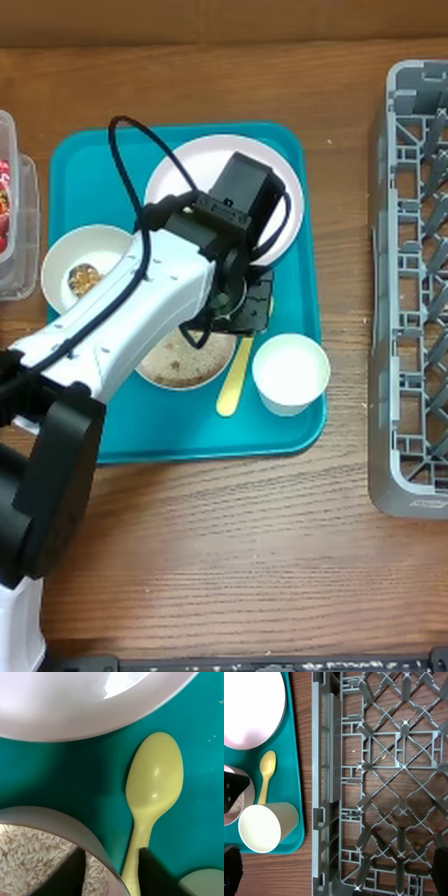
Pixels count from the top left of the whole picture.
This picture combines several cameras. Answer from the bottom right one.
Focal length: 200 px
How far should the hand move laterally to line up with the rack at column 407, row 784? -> Roughly 4 inches to the right for the rack at column 407, row 784.
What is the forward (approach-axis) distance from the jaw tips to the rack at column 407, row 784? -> Roughly 9 inches.
